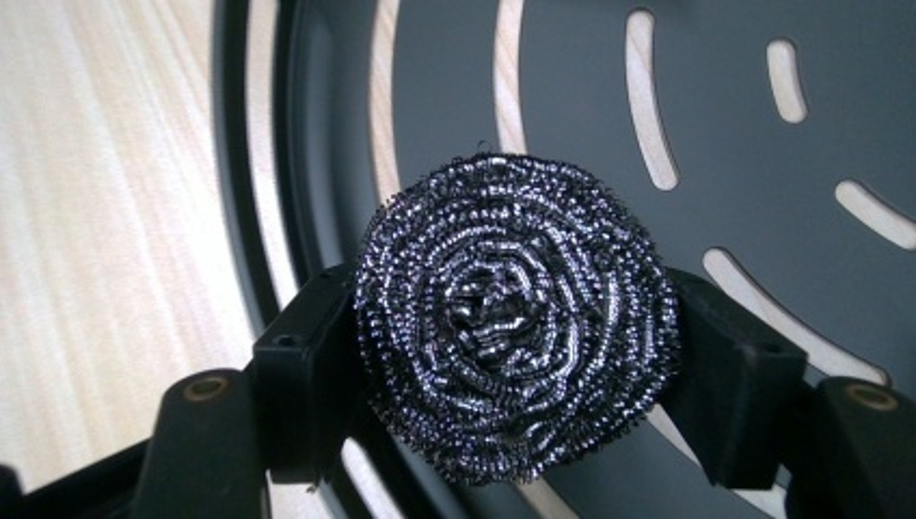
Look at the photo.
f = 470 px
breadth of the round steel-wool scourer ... 46 millimetres
